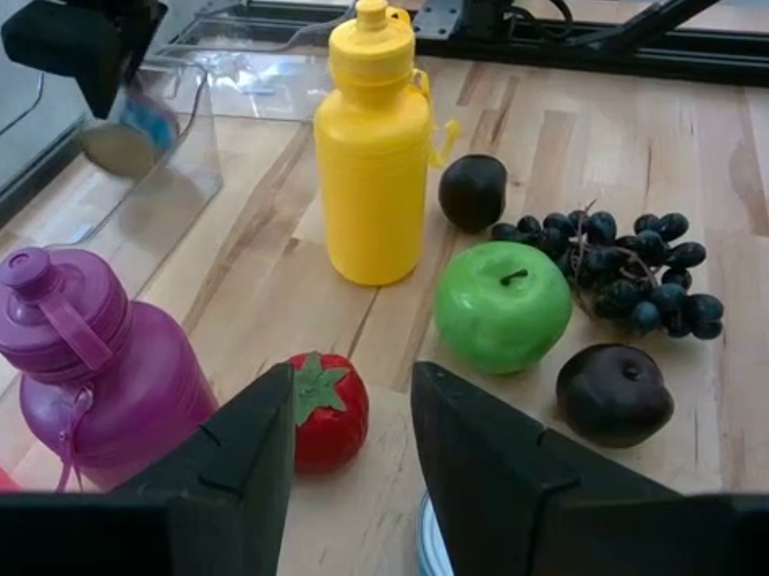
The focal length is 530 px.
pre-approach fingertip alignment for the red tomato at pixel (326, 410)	0.1 in to the left, 3.8 in down
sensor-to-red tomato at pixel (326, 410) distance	10.8 in
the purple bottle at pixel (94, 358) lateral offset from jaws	3.2 in to the left
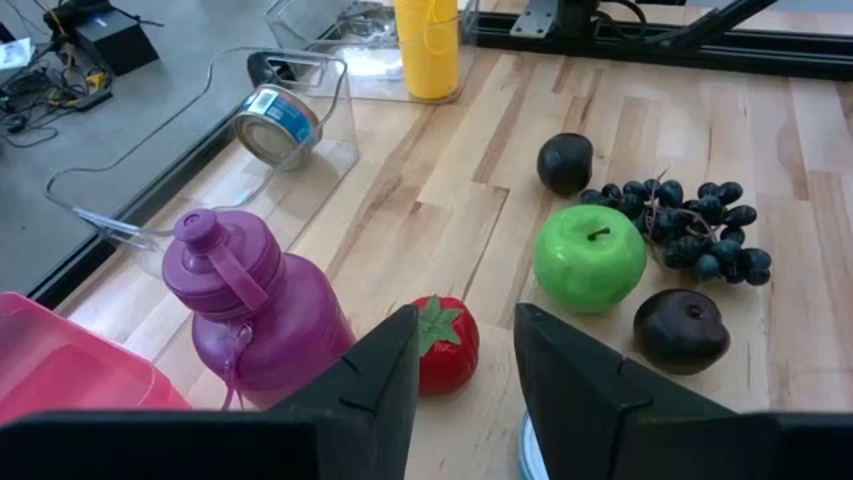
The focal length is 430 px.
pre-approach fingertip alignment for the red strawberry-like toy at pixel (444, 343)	0.1 in to the left, 3.8 in down
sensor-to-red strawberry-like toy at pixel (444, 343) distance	10.8 in
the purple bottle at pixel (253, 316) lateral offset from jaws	3.5 in to the left
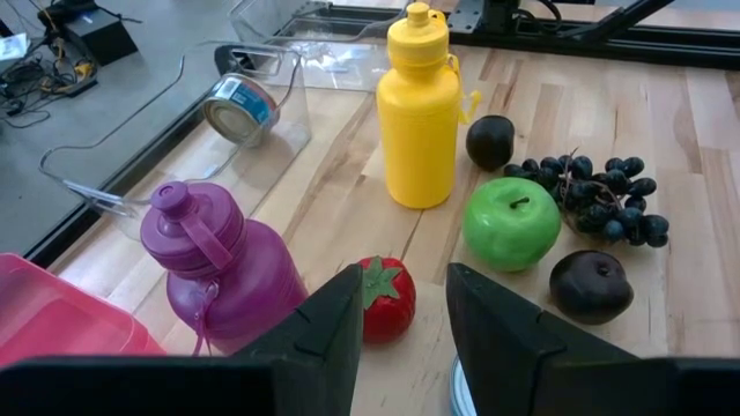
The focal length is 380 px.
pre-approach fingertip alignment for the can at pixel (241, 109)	6.5 in to the left, 0.8 in up
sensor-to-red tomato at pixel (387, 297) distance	10.8 in
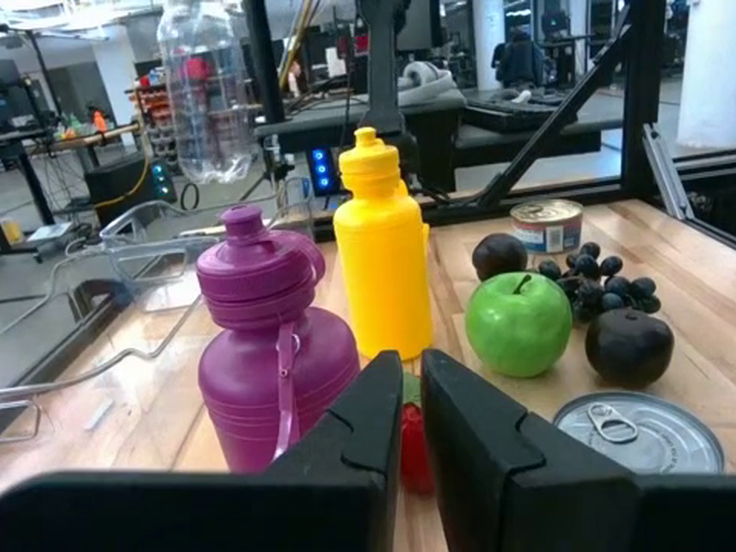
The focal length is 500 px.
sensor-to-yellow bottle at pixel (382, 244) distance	15.3 in
